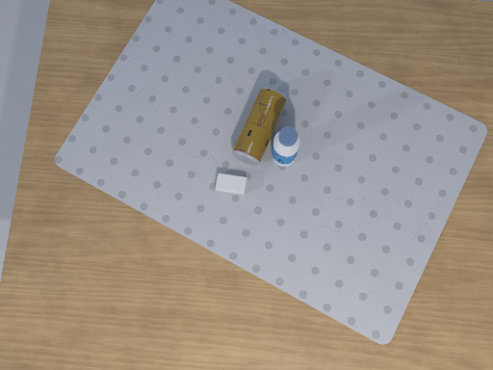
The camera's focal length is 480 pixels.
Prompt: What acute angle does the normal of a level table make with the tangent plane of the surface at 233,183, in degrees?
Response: 90°

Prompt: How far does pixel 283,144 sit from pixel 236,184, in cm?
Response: 13 cm

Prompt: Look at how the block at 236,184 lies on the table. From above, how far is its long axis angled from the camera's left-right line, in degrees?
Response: 9°

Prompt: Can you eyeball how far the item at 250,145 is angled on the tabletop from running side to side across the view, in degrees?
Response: 67°

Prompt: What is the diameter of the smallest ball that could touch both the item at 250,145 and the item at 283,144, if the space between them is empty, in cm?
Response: 1 cm

